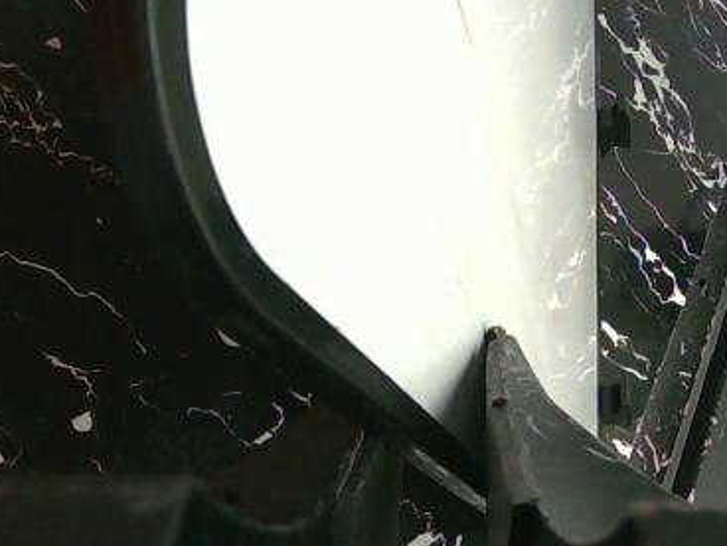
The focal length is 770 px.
[request] Let me know the depth of pixel (494, 475).
A. 0.107 metres
B. 0.201 metres
[reply] A
[request] Let me know the depth of pixel (247, 234).
A. 0.066 metres
B. 0.039 metres
[reply] A
[request] Let me know the depth of pixel (652, 135).
A. 0.282 metres
B. 0.713 metres
C. 1.134 metres
D. 0.448 metres
[reply] D
[request] Let me know the depth of pixel (4, 254).
A. 0.240 metres
B. 0.146 metres
C. 0.393 metres
[reply] A
[request] Let me know the depth of pixel (117, 42).
A. 0.057 metres
B. 0.087 metres
[reply] A
[request] Let me know the depth of pixel (641, 186).
A. 0.871 metres
B. 0.426 metres
[reply] B
[request] For the log: distance between pixel (117, 42) and pixel (494, 475)?
A. 0.076 metres
B. 0.040 metres
[reply] A
